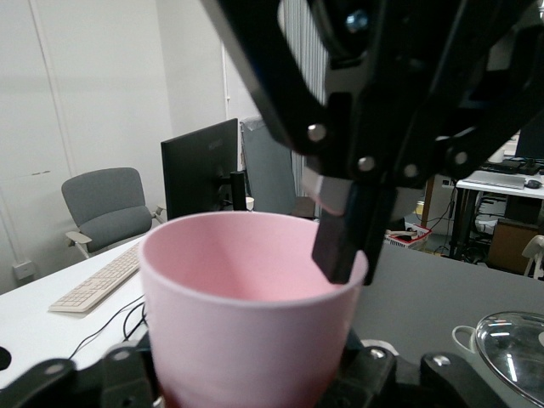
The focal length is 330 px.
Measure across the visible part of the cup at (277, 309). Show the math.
Real size ≈ 6.2 cm
Edge pixels: (146, 309), (354, 309)
Apparent size = 354 - 146 = 208 px
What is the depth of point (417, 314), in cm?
84.9
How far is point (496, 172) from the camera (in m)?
2.161
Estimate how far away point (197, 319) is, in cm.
8.6
